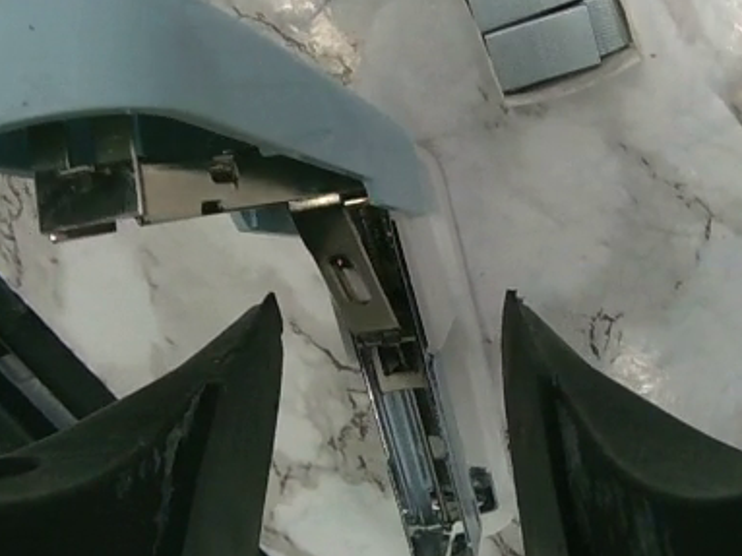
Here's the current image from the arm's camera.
Please find the distance between the stapler at (95, 82) and the gripper's fingertips. Answer in a sentence.
Answer: The fingertips are 89 mm from the stapler at (95, 82).
